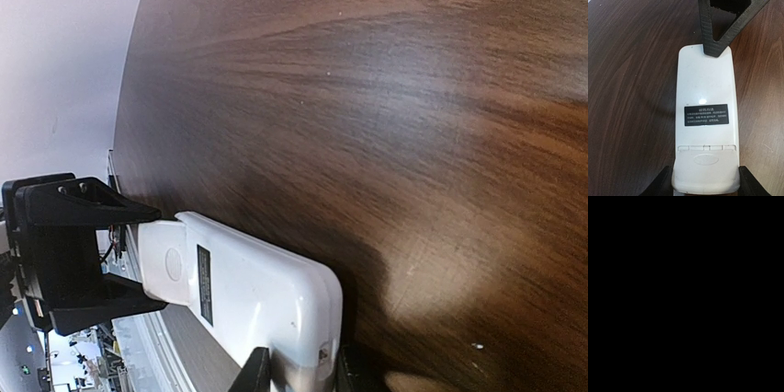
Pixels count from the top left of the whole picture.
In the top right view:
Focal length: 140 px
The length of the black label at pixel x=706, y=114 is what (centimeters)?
It measures roughly 3.6 centimeters.
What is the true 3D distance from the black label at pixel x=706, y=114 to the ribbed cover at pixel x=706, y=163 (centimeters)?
My estimate is 3.9 centimeters.
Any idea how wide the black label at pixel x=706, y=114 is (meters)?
Approximately 0.017 meters.
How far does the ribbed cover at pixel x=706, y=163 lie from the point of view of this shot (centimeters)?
I'd estimate 9.5 centimeters.
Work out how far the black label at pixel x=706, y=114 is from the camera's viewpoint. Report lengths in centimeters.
The depth is 11.3 centimeters.
